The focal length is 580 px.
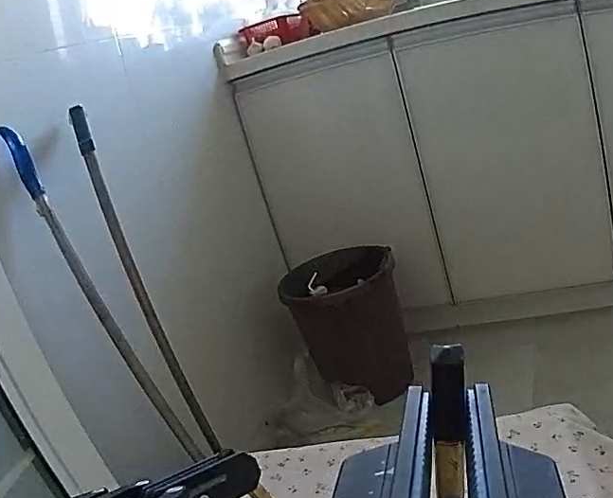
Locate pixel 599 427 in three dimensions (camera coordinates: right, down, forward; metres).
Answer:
(0.515, 0.327, 0.921)

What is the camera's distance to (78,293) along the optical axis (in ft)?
2.806

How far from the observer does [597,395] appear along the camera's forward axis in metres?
1.007

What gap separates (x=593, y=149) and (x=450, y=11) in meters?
0.417

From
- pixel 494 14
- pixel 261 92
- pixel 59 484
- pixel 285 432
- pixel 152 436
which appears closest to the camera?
pixel 59 484

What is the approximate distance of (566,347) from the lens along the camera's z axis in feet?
3.897

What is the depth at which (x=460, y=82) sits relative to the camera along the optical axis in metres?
1.153

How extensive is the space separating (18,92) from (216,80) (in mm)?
588

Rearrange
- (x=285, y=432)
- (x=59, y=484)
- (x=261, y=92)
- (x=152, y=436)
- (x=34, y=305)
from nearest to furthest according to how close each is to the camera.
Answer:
(x=59, y=484), (x=34, y=305), (x=152, y=436), (x=285, y=432), (x=261, y=92)

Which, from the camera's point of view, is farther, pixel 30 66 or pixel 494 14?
pixel 494 14

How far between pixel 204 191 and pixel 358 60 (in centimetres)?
42.8

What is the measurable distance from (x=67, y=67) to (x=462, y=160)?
0.821 meters

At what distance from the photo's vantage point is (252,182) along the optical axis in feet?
4.592

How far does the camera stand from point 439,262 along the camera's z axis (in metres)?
1.338

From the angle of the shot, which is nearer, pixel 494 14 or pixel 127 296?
pixel 127 296

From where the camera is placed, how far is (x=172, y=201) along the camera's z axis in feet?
3.652

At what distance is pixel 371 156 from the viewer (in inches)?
50.82

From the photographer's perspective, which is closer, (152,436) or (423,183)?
(152,436)

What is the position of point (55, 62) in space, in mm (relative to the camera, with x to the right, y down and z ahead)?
(-422, -294, 858)

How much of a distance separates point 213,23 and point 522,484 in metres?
1.376

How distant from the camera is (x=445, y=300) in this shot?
1374 mm

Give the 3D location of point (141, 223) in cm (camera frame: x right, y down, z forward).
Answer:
(-29.8, -4.5, 102.2)

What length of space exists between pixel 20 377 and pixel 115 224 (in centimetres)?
29.1
